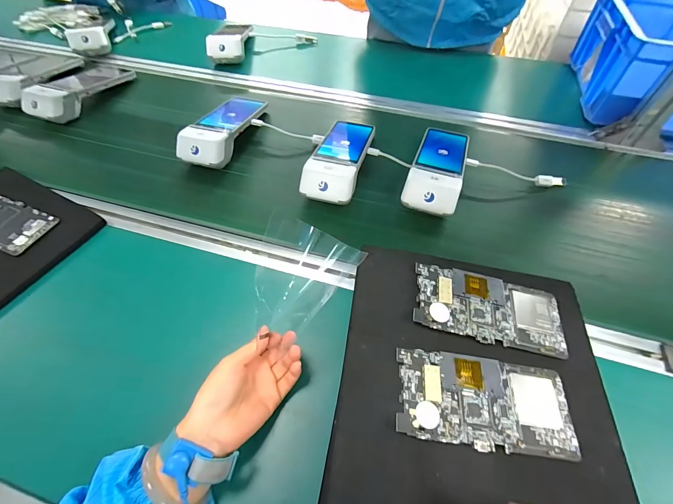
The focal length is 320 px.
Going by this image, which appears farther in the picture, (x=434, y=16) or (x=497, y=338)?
(x=434, y=16)

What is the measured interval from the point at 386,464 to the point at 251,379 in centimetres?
15.4

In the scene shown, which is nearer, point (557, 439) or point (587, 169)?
point (557, 439)

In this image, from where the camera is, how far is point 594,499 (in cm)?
25.3

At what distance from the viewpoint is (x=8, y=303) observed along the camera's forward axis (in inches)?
18.25

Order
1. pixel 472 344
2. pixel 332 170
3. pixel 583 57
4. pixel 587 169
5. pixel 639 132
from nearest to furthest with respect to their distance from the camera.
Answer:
pixel 472 344, pixel 332 170, pixel 639 132, pixel 587 169, pixel 583 57

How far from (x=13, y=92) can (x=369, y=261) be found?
0.82 metres

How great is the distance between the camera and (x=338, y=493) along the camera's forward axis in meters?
0.24

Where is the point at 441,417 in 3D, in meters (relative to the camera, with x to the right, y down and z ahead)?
(0.089, 0.140, 0.267)

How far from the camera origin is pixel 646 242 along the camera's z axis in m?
0.57

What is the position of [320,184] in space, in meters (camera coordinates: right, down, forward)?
(-0.025, -0.103, 0.480)

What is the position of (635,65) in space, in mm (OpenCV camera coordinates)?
(550, -344, 581)

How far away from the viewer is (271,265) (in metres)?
0.47

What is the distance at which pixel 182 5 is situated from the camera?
1.22 meters

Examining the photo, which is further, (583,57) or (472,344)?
(583,57)

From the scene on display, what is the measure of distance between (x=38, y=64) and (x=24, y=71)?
52 millimetres

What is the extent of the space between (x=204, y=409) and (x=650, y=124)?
0.87 meters

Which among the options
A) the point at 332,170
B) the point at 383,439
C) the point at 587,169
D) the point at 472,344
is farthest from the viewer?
the point at 587,169

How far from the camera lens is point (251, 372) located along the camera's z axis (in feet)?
1.09

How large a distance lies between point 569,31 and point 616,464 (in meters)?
1.08

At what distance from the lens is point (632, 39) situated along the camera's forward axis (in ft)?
1.95

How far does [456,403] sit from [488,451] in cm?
4.0

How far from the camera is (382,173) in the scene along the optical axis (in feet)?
1.83
